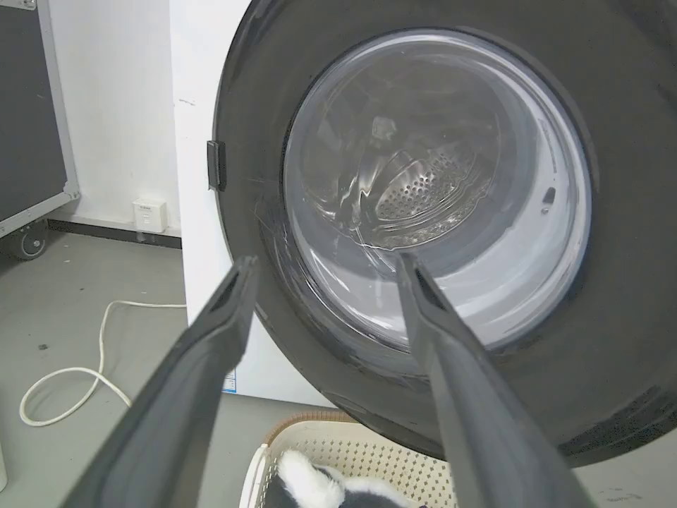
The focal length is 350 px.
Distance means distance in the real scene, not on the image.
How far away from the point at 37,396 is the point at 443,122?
2.767ft

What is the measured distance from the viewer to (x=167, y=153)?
1.013 meters

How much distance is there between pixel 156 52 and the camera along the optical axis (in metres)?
0.887

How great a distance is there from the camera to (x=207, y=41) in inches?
15.02

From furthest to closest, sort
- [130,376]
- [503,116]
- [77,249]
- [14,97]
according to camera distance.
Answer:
[77,249]
[14,97]
[130,376]
[503,116]

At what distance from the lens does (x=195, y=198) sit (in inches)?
18.27

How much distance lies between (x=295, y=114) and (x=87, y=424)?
0.633 meters

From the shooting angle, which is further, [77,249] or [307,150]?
[77,249]

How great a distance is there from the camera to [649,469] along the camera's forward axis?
644 mm

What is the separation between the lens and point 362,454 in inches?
20.44

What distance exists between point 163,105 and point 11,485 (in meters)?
0.888

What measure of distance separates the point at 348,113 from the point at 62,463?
2.256ft

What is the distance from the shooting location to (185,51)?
0.385 meters

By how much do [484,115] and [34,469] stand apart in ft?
2.748

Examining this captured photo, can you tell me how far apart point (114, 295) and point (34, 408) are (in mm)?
353

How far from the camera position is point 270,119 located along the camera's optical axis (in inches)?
15.85

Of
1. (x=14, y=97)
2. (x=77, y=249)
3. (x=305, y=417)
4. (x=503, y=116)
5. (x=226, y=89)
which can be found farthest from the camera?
(x=77, y=249)

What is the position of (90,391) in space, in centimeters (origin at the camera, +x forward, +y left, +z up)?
(64.8, 47.4, -26.3)

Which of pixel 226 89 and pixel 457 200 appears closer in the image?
pixel 226 89

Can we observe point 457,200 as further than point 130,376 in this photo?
No

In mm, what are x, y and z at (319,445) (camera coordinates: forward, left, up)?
(511, 29, -282)

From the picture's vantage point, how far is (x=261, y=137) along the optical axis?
1.345 feet

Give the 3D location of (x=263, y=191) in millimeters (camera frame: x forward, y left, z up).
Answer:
(440, 97, 79)
